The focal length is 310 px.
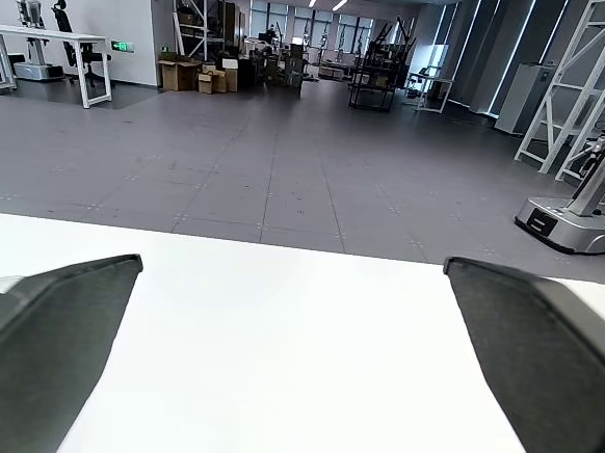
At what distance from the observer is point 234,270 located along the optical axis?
1.185ft

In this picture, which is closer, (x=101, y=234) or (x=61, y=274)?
(x=61, y=274)

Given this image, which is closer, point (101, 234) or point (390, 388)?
point (390, 388)

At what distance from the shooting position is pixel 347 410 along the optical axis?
235 millimetres

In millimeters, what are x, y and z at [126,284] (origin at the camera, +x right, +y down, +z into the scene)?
(-51, 17, 90)

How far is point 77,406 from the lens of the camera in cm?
6.9

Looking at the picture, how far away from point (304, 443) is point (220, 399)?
0.222 feet

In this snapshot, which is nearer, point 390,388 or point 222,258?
point 390,388

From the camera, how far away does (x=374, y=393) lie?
0.828ft

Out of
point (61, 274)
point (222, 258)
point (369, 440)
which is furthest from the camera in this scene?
point (222, 258)

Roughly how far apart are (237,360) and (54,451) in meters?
0.21

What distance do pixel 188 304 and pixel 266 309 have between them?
7.7cm

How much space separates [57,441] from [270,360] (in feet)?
0.71

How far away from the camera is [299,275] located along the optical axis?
0.37 metres

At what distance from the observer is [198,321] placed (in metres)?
0.29

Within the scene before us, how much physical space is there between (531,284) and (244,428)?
0.21 metres

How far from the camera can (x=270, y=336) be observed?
11.31 inches

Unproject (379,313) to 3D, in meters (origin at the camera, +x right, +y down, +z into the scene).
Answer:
(0.083, 0.094, 0.336)

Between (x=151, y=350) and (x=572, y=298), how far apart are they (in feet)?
0.91

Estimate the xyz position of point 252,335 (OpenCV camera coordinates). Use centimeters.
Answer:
(-4.7, 10.0, 28.5)

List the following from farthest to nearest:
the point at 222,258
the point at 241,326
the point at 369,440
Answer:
the point at 222,258, the point at 241,326, the point at 369,440

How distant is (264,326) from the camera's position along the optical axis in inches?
11.64

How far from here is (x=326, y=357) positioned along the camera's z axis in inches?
10.85
